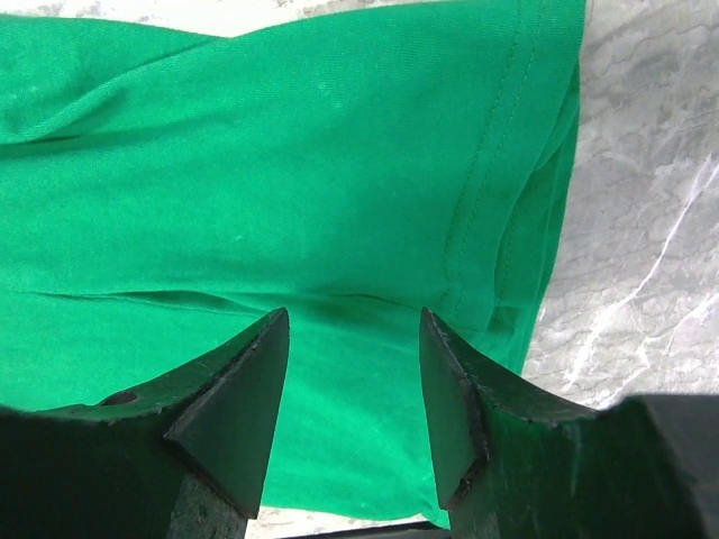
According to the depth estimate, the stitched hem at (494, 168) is 6.1 inches from the camera.
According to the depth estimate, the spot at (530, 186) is 6.3 inches from the camera.
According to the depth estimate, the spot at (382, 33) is 5.4 inches from the camera.
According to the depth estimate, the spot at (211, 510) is 3.1 inches from the camera.
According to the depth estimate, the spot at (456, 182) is 6.3 inches from the camera.
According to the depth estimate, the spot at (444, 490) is 3.9 inches from the camera.
